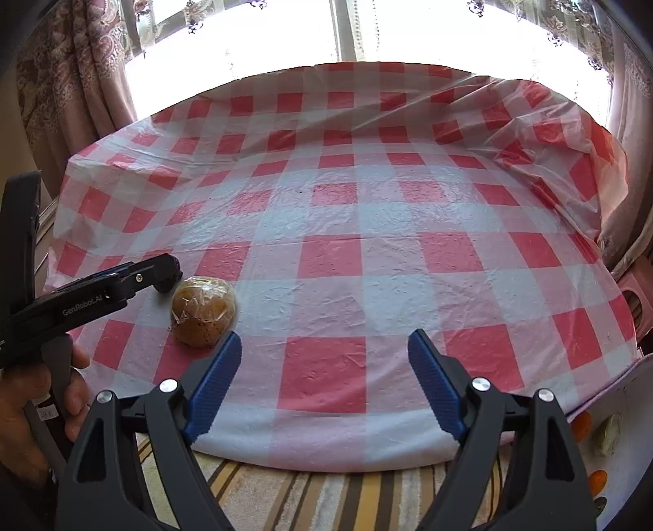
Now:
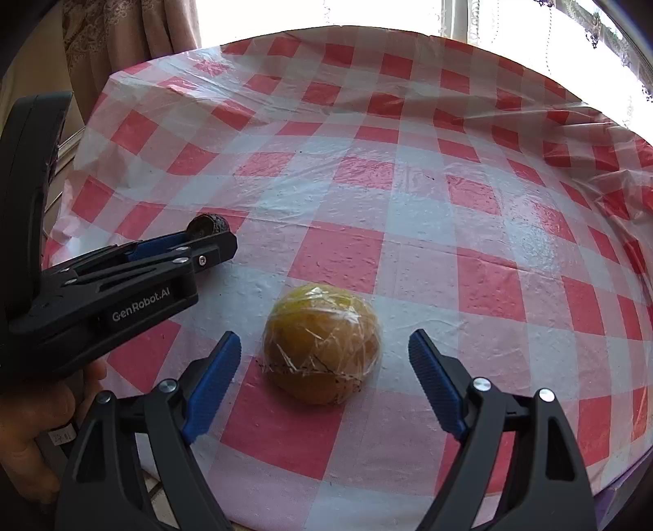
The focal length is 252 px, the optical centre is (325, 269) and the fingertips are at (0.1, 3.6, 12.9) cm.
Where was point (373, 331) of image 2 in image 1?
[221, 296]
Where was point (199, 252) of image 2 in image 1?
[136, 271]
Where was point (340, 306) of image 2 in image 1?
[201, 283]
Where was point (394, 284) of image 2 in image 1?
[251, 271]
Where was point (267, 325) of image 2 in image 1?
[170, 304]
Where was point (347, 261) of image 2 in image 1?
[225, 264]
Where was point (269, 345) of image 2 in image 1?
[171, 315]
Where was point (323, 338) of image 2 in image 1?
[189, 300]
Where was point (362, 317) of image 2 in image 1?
[215, 288]
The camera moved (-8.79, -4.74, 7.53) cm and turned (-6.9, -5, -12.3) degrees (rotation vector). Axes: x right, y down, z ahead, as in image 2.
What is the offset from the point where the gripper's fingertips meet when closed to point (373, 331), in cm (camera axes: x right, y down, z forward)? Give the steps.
In image 1: (221, 296)
Lens distortion: too large to triangulate
Estimated depth: about 11.4 cm
Right of the camera = (x - centre x) * depth / focal length = (373 - 325) * 11.4 / 252 = 2.2 cm
Down from the camera = (y - centre y) * depth / focal length = (331 - 269) * 11.4 / 252 = 2.8 cm
From the fingertips = (right, down, depth) - fingertips = (2.2, 2.8, 11.4) - (0.1, 3.6, 12.9) = (2.1, -0.8, -1.5) cm
Between the fingers? maybe
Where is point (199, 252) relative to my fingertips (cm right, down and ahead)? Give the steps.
In image 1: (136, 271)
Lens distortion: too large to triangulate
Estimated depth: about 12.6 cm
Right of the camera: about -6.9 cm
Down from the camera: about -0.9 cm
From the fingertips = (right, down, depth) - fingertips = (-6.9, -0.9, 12.6) - (0.1, 3.6, 12.9) = (-7.0, -4.5, -0.3) cm
Between the fingers? no
